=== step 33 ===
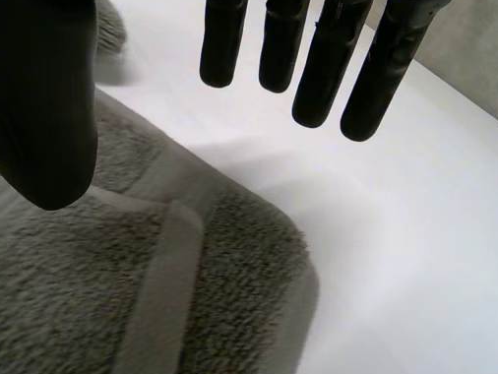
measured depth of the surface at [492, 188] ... 47cm
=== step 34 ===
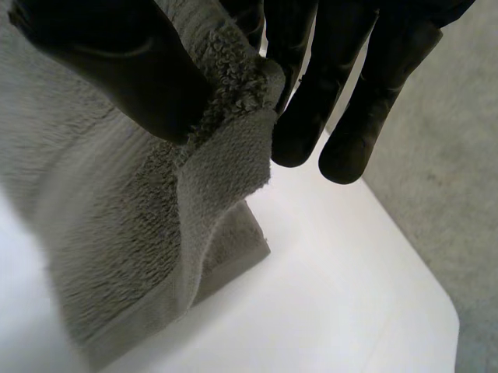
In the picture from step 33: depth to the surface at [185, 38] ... 46cm
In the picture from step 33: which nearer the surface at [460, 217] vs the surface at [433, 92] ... the surface at [460, 217]
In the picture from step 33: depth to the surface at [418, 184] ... 42cm
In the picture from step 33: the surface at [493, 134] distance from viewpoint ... 56cm
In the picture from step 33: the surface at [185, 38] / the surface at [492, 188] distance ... 41cm
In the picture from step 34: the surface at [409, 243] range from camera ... 61cm
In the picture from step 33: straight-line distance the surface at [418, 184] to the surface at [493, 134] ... 22cm
